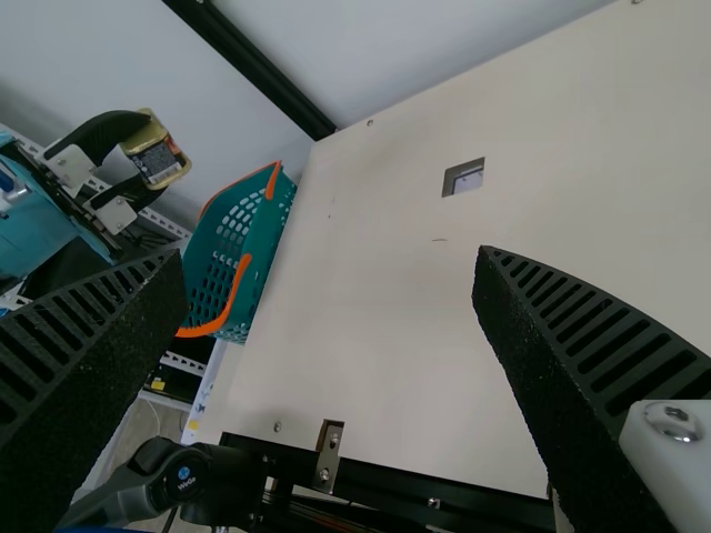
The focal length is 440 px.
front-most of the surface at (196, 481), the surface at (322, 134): The surface at (196, 481)
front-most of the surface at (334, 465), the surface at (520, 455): The surface at (520, 455)
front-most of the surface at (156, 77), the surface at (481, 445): The surface at (481, 445)
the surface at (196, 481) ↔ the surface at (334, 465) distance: 16.0cm
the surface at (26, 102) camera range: 113.3cm
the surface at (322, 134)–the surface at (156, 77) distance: 38.8cm
